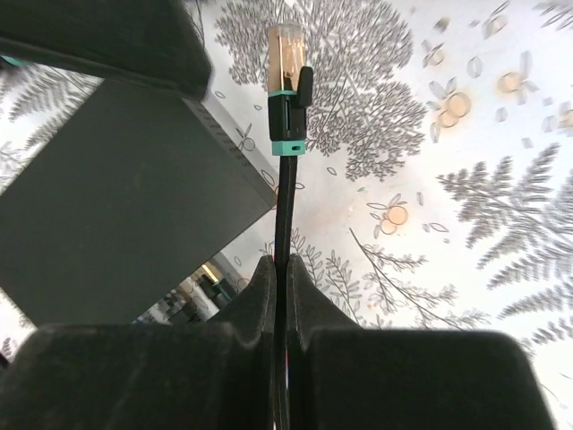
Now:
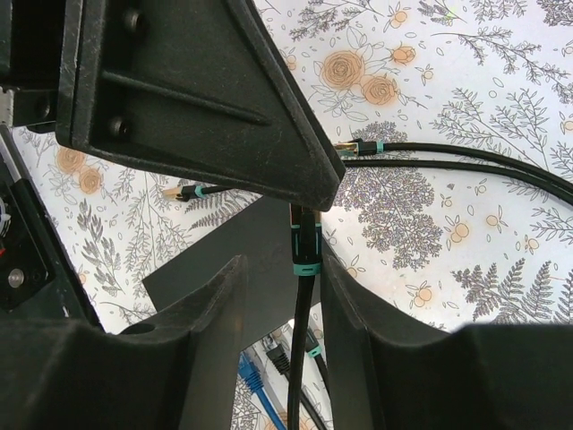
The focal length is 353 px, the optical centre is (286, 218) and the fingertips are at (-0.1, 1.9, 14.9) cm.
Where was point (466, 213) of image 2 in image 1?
[466, 75]
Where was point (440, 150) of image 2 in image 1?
out of view
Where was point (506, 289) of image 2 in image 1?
[522, 196]
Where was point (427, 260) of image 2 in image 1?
[400, 161]
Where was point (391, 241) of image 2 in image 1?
[342, 135]
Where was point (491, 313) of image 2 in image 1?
[497, 235]
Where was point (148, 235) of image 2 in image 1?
out of view
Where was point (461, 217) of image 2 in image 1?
[459, 81]
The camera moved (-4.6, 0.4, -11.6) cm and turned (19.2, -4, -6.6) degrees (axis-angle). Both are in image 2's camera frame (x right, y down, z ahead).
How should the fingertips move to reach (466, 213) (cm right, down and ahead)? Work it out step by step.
Same point in image 1: (466, 75)
Lens distortion: small
With the camera's turn undone = (466, 75) rotated by (-19.2, 4, 6.6) degrees = (494, 219)
Shift in x = 494 - 466 = 28 px
Pixels from centre = 494 - 286 = 208 px
Depth = (focal length * move right - pixels from centre * move ahead) / shift = (353 * (-4.6) - 208 * (-11.6)) / 28 = (-1623.8 - (-2412.8)) / 28 = 789 / 28 = 28.2 cm
Right of the camera = (x - centre x) * depth / focal length = (466 - 286) * 28.2 / 353 = 14.4 cm
Down from the camera = (y - centre y) * depth / focal length = (213 - 218) * 28.2 / 353 = -0.4 cm
Offset = (right, down, depth) - fingertips = (14.4, -0.4, 28.2) - (-0.1, 1.9, 14.9) = (14.5, -2.3, 13.3) cm
Between the fingers? no
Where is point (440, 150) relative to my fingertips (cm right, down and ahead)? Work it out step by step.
Same point in image 1: out of view, so can't triangulate
Depth ≈ 29.3 cm
Right of the camera ≈ 12.9 cm
Down from the camera ≈ -5.8 cm
Offset = (right, down, depth) - fingertips = (12.9, -5.8, 29.3) - (-0.1, 1.9, 14.9) = (13.0, -7.7, 14.4) cm
Between the fingers? no
